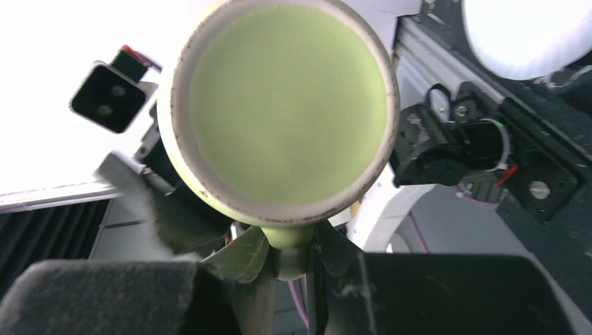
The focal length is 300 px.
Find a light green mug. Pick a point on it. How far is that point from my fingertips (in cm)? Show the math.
Where the fingertips would meet: at (292, 209), depth ~ 14.9 cm
Light green mug: at (278, 99), depth ~ 8.4 cm
Ahead = object depth - fingertip depth = 8.4 - 14.9 = -6.5 cm
Right of the fingertips ~ -0.3 cm
Down from the fingertips ~ -3.9 cm
Total distance = sqrt(ahead**2 + right**2 + down**2) = sqrt((-6.5)**2 + (-0.3)**2 + (-3.9)**2) = 7.6 cm
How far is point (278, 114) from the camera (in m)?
0.084
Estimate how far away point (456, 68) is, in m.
0.437
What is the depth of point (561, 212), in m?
0.302
